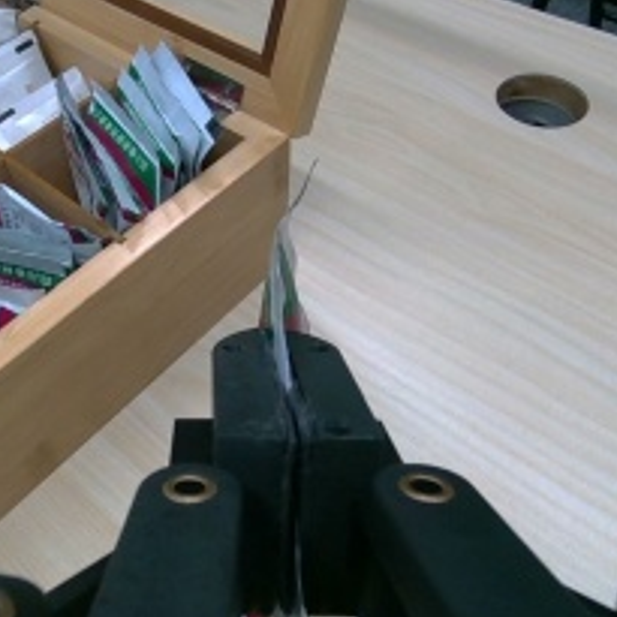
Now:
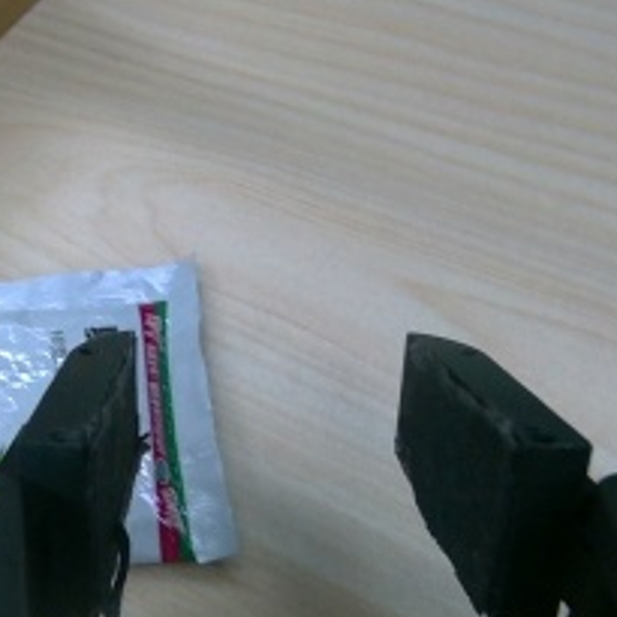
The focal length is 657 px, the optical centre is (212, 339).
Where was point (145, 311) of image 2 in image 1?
hidden
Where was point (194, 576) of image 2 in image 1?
out of view
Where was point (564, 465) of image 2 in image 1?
on the gripper
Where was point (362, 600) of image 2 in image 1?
out of view
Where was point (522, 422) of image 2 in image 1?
on the gripper
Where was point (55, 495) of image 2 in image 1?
on the gripper
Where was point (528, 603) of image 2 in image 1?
on the gripper
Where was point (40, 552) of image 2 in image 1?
on the gripper
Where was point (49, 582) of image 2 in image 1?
on the gripper
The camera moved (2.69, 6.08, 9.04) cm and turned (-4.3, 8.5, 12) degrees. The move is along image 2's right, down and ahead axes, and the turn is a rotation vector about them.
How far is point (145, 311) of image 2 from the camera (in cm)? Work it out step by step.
Same point in image 1: hidden, so can't triangulate
Depth ≈ 14.9 cm
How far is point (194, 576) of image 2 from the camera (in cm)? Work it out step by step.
Same point in image 1: out of view, so can't triangulate
Depth ≈ 12.5 cm
